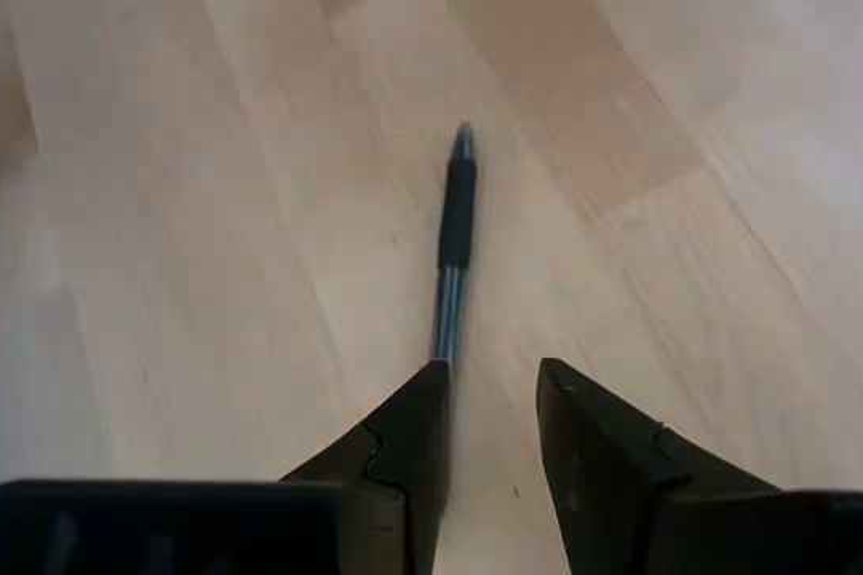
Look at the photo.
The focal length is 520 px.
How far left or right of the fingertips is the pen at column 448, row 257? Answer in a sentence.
For the fingers to line up with the pen at column 448, row 257, the hand should shift 11 millimeters left.
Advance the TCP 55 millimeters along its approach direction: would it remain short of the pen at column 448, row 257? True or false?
True
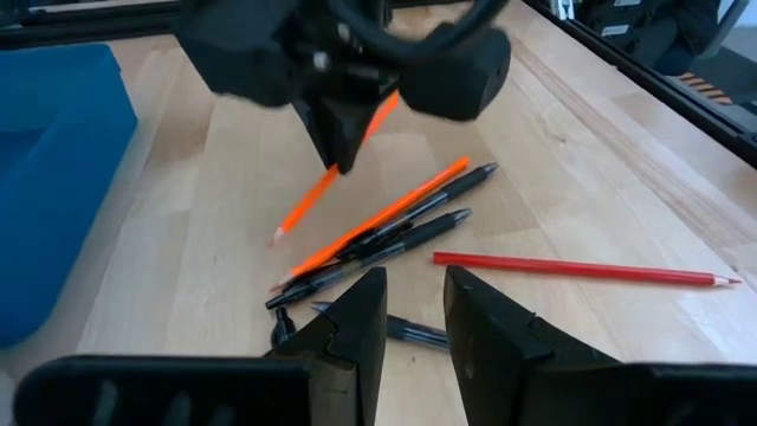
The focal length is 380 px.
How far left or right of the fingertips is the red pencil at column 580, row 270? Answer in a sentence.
For the fingers to line up with the red pencil at column 580, row 270, the hand should shift 107 millimeters right.
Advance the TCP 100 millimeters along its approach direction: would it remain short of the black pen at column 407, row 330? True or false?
False
